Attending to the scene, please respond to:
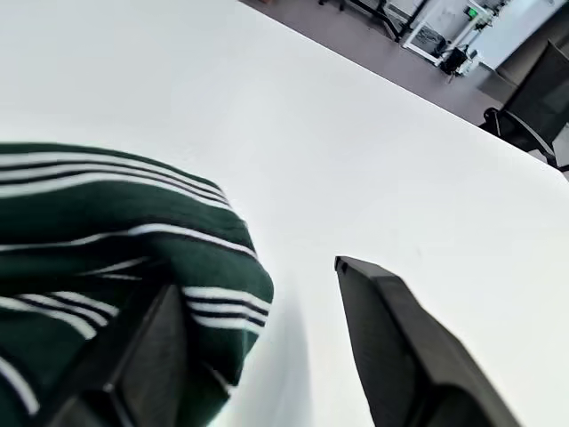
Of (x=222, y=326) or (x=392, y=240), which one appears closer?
(x=222, y=326)

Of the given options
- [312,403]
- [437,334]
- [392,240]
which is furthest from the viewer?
[392,240]

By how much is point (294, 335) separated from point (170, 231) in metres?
0.06

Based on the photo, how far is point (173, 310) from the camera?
0.07 m

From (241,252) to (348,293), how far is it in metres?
0.04

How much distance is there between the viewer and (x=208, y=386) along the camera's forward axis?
0.256 ft

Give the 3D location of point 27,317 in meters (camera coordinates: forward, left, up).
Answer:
(0.079, 0.076, -0.025)

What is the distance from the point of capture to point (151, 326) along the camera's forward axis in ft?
0.20

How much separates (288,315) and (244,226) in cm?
3.9

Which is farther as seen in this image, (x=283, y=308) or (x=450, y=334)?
(x=283, y=308)

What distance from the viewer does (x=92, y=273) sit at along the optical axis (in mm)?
83

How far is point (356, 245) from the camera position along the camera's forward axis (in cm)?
15.3

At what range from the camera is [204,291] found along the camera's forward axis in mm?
78

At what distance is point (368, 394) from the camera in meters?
0.07

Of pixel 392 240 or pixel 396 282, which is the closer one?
pixel 396 282

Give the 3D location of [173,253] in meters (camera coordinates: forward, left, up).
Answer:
(0.080, 0.032, -0.006)

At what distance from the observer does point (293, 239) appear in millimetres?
132

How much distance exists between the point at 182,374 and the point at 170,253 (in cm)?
3.3

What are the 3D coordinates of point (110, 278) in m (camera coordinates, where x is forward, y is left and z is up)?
(0.083, 0.053, -0.015)

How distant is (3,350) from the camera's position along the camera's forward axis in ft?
0.25

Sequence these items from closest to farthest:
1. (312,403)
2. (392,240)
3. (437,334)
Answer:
(437,334)
(312,403)
(392,240)

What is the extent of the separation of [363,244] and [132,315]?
0.12 meters

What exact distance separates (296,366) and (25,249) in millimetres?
96
